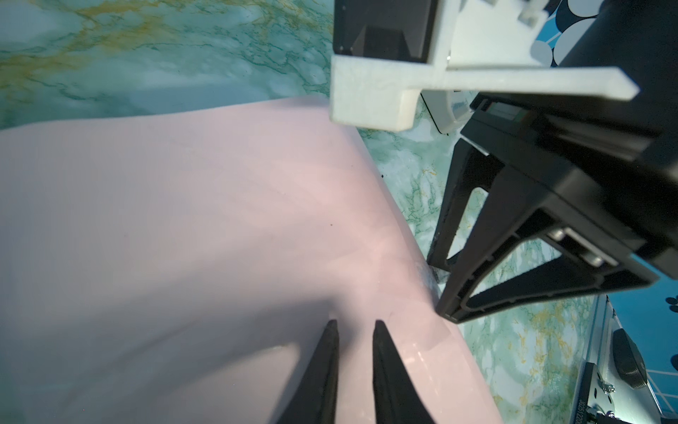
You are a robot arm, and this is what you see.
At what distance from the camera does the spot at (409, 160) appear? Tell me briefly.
Estimated at 27.8 cm.
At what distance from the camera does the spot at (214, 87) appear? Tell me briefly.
Estimated at 17.4 cm.
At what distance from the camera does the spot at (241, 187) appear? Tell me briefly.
Estimated at 10.3 cm.
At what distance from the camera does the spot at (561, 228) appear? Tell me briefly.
Estimated at 7.9 cm.
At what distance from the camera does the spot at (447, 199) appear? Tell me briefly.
Estimated at 13.2 cm.
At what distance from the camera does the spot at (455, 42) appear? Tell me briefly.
Estimated at 7.2 cm.
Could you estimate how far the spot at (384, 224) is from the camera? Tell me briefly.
It's about 12.5 cm away.
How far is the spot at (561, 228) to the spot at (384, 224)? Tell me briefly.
Roughly 6.9 cm in a straight line.
